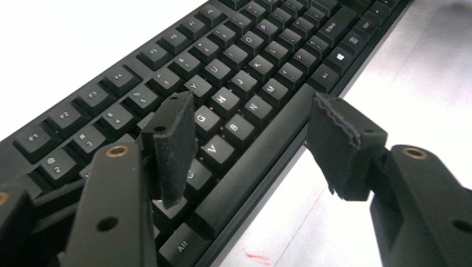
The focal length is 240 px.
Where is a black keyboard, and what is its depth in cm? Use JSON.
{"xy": [251, 52], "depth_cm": 17.4}
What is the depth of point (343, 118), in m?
0.087
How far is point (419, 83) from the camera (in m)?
0.197
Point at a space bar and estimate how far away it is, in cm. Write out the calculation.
Pixel: (217, 209)
Edges: (246, 150), (269, 168)
Apparent size = √((269 − 246)² + (168 − 150)²) = 29 px
Real size ≈ 1.6 cm
Depth = focal length × real size / apparent size = 240 × 1.6 / 29 = 13.2 cm
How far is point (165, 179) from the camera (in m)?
0.081
